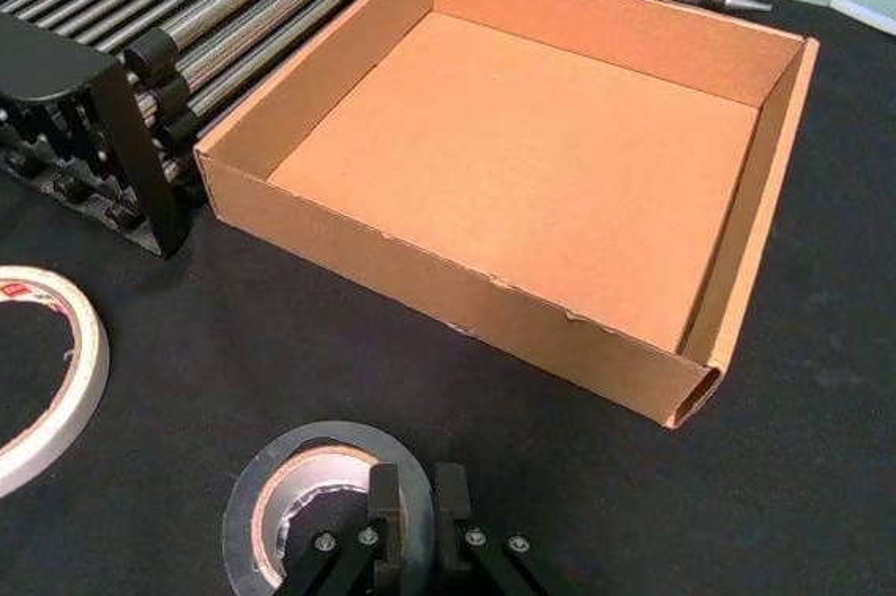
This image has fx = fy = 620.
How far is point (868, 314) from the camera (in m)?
0.237
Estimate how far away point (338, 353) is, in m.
0.229
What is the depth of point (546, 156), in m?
0.291
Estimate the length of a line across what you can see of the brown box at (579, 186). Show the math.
Physical size ≈ 20.1 cm
Edges: (255, 92), (764, 240)
Apparent size = sqrt((764 - 255)^2 + (240 - 92)^2) = 530 px
